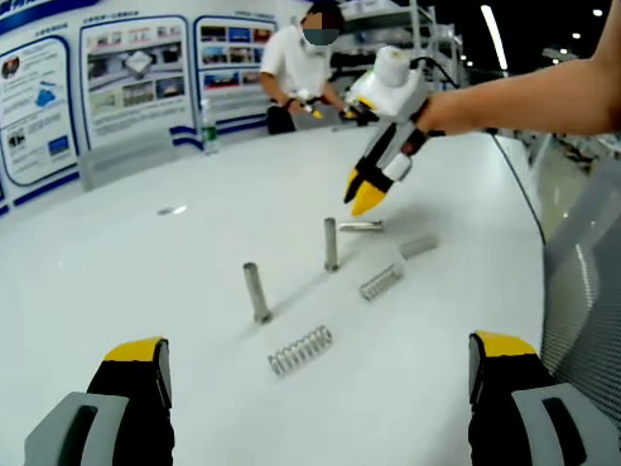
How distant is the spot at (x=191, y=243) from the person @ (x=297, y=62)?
Best guess: 53.7 in.

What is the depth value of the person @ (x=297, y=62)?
The person @ (x=297, y=62) sits about 51.2 in away.

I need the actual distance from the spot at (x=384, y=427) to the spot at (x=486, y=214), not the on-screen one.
approx 14.6 in

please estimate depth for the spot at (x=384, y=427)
Maybe 5.2 in.

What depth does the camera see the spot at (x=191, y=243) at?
Close to 14.0 in.

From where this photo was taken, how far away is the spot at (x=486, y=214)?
About 14.5 in.

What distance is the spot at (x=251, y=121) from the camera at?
92.0 in or so.

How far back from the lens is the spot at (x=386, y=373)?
Roughly 6.6 in from the viewpoint.

